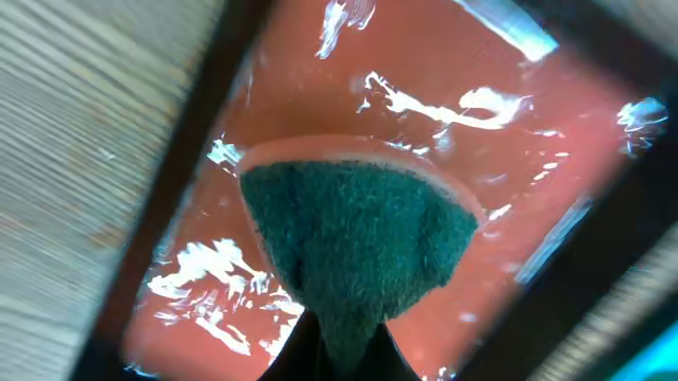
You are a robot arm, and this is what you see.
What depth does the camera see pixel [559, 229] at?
approx. 17.3cm
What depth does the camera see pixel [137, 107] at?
approx. 15.8cm
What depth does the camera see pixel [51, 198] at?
approx. 17.2cm
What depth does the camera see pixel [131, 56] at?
approx. 15.2cm
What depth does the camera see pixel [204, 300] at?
approx. 18.7cm
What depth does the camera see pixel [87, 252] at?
approx. 18.1cm
